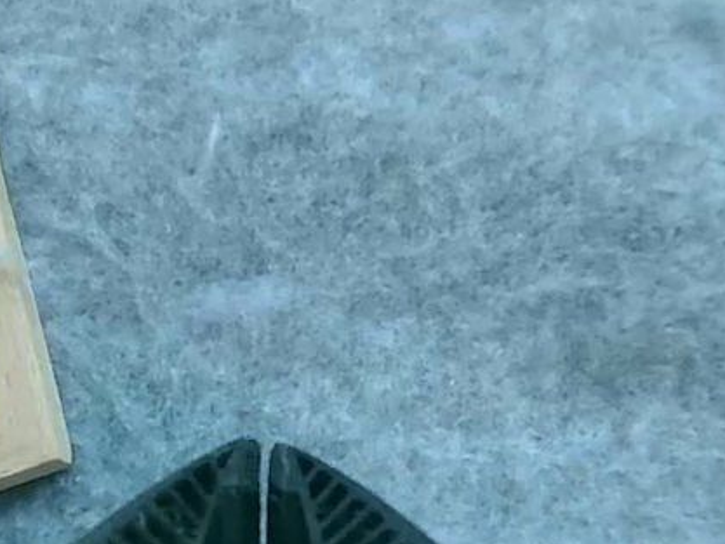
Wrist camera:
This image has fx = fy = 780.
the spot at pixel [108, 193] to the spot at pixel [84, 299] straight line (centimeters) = 2
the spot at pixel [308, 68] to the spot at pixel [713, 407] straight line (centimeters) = 11
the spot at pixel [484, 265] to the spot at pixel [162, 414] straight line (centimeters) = 7
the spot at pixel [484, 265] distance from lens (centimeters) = 16
